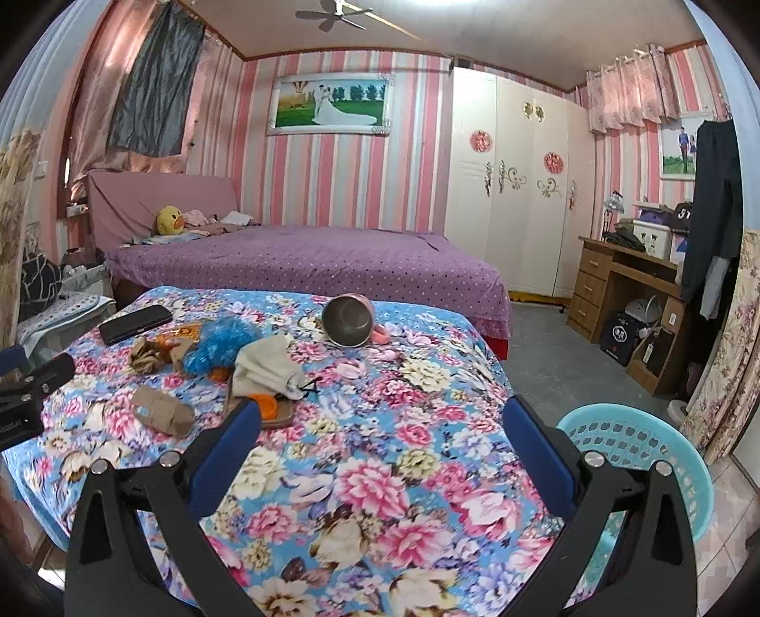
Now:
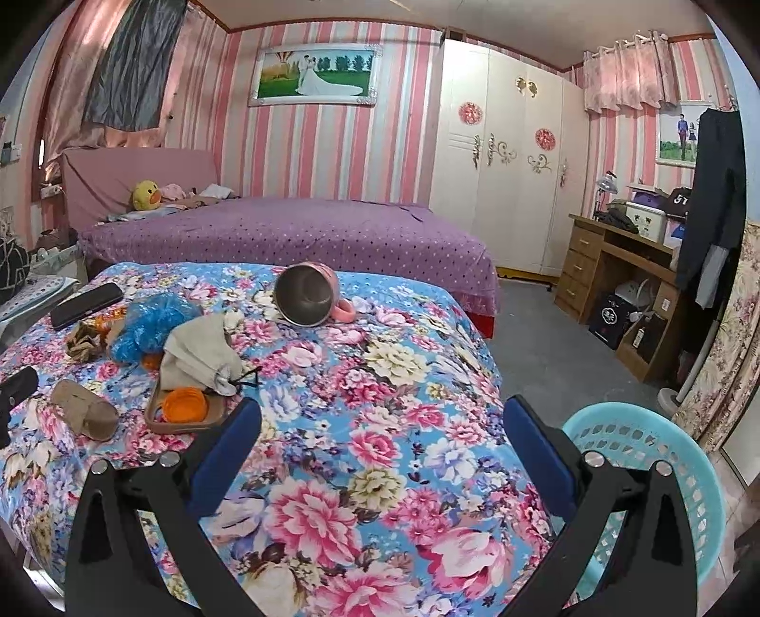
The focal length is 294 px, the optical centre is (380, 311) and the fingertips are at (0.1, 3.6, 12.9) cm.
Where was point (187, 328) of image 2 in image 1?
[257, 346]
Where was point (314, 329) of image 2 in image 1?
[356, 349]
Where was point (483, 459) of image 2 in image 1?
[496, 443]
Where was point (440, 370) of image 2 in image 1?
[461, 380]
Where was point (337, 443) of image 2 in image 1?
[386, 432]
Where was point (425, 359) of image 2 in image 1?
[449, 372]
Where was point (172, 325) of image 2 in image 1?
[241, 343]
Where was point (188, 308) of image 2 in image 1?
[252, 330]
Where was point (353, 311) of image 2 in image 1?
[387, 334]
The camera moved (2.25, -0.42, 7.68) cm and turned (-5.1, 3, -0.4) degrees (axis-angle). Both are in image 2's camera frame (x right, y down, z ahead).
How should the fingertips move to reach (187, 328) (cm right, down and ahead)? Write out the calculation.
In image 1: (257, 346)
Lens distortion: too large to triangulate
Estimated depth ≈ 23.3 cm
Right of the camera ≈ -18.2 cm
Down from the camera ≈ 1.6 cm
From the fingertips = (right, down, depth) - fingertips = (-18.2, 1.6, 23.3) - (0.1, 3.6, 12.9) = (-18.3, -2.0, 10.4) cm
Would the fingertips close on that exact spot? no
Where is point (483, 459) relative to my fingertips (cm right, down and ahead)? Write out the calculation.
In image 1: (496, 443)
Lens distortion: large, but it has little effect on this depth
Without the rotation = (496, 443) rotated by (5.1, -3, 0.4) degrees = (474, 411)
Parallax in y = 411 - 459 = -48 px
Pixels from centre = 411 - 311 = 100 px
Depth = (focal length × move down - pixels from centre × move ahead) / parallax = (294 × (-0.42) - 100 × 7.68) / (-48) = (-123.48 - 768) / (-48) = -891.48 / (-48) = 18.6 cm
Right of the camera ≈ 7.5 cm
Down from the camera ≈ 10.9 cm
From the fingertips = (right, down, depth) - fingertips = (7.5, 10.9, 18.6) - (0.1, 3.6, 12.9) = (7.4, 7.3, 5.7) cm
Would the fingertips close on that exact spot? no
